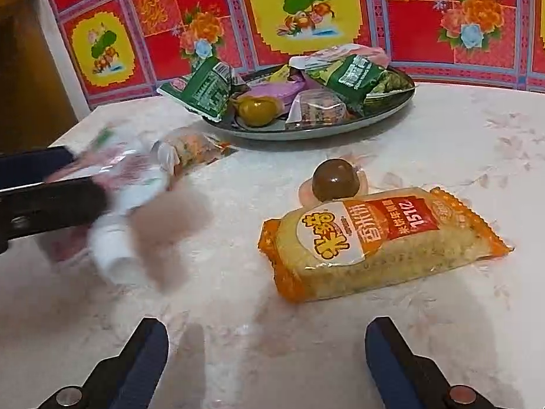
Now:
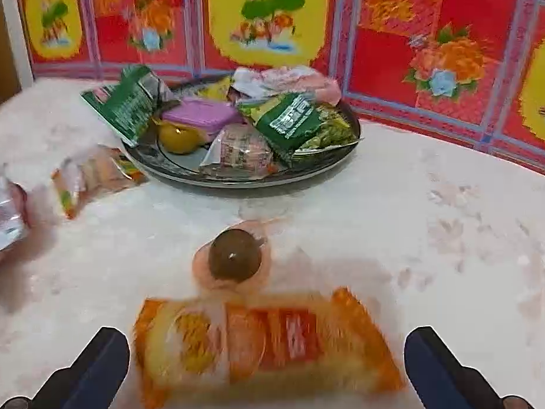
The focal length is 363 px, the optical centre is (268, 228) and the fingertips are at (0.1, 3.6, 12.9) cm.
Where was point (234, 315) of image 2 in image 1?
[354, 207]
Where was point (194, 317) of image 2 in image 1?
[319, 214]
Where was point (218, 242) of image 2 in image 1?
[319, 173]
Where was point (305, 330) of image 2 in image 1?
[418, 208]
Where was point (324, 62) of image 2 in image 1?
[366, 38]
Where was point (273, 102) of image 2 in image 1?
[336, 64]
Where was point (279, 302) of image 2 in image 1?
[388, 195]
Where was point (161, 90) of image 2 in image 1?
[233, 75]
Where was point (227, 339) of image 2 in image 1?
[353, 223]
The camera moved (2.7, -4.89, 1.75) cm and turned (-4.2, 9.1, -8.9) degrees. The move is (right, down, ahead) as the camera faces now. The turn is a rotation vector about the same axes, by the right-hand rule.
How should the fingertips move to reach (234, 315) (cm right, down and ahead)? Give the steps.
In image 1: (354, 207)
Lens distortion: small
Without the rotation = (354, 207) rotated by (4.2, -9.1, 8.9) degrees = (300, 190)
Shift in y = 190 - 315 = -125 px
Pixels from centre = 190 - 228 = -38 px
Depth = (focal length × move down - pixels from centre × move ahead) / shift = (363 × (-4.89) - (-38) × 1.75) / (-125) = (-1775.07 - (-66.5)) / (-125) = -1708.57 / (-125) = 13.7 cm
Right of the camera = (x - centre x) × depth / focal length = (234 - 268) × 13.7 / 363 = -1.3 cm
Down from the camera = (y - centre y) × depth / focal length = (315 - 228) × 13.7 / 363 = 3.3 cm
From the fingertips = (right, down, depth) - fingertips = (-1.3, 3.3, 13.7) - (0.1, 3.6, 12.9) = (-1.4, -0.3, 0.8) cm
Would the fingertips close on that exact spot? maybe
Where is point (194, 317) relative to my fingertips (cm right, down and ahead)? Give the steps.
In image 1: (319, 214)
Lens distortion: small
Without the rotation = (319, 214) rotated by (4.2, -9.1, 8.9) degrees = (265, 191)
Shift in y = 191 - 317 = -126 px
Pixels from centre = 191 - 228 = -37 px
Depth = (focal length × move down - pixels from centre × move ahead) / shift = (363 × (-4.89) - (-37) × 1.75) / (-126) = (-1775.07 - (-64.75)) / (-126) = -1710.32 / (-126) = 13.6 cm
Right of the camera ≈ -2.9 cm
Down from the camera ≈ 3.5 cm
From the fingertips = (right, down, depth) - fingertips = (-2.9, 3.5, 13.6) - (0.1, 3.6, 12.9) = (-3.0, -0.1, 0.7) cm
Would the fingertips close on that exact spot? maybe
